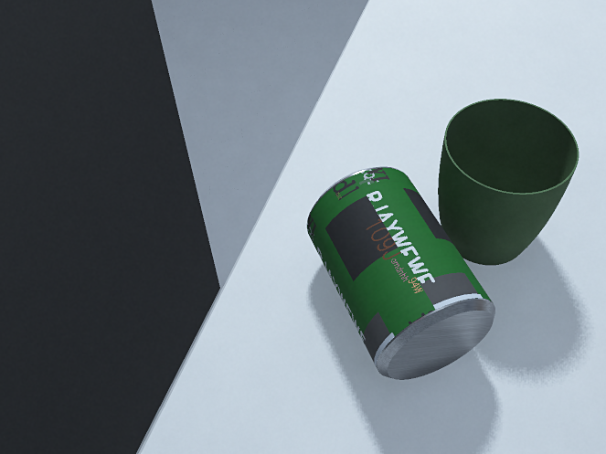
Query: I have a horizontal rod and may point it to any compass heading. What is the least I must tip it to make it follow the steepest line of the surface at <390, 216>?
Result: roughly 0°
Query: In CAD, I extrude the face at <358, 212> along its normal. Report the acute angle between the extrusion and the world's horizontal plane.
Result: roughly 67°
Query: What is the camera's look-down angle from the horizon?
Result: roughly 53°
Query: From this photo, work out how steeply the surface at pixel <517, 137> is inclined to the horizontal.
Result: roughly 87°
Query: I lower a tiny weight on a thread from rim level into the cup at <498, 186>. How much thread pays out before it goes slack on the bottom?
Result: roughly 8.0 centimeters
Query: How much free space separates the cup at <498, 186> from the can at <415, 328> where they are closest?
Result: roughly 1.1 centimeters
